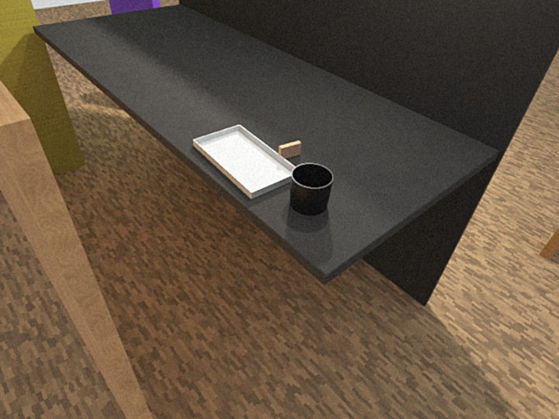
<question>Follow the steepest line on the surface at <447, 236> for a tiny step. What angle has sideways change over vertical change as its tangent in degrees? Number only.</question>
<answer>0</answer>
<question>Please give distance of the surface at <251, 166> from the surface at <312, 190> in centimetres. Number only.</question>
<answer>22.4</answer>
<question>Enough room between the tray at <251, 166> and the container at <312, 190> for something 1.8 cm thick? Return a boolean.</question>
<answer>True</answer>
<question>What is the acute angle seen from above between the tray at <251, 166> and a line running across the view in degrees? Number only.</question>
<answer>52</answer>
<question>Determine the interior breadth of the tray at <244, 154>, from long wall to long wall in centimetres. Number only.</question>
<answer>13.7</answer>
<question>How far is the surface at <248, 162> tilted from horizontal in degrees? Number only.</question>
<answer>0</answer>
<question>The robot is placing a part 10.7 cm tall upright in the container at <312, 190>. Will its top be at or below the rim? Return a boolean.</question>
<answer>False</answer>
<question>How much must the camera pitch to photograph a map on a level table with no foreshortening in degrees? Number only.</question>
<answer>49</answer>
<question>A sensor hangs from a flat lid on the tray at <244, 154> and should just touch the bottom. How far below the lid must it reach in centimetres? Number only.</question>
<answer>1.6</answer>
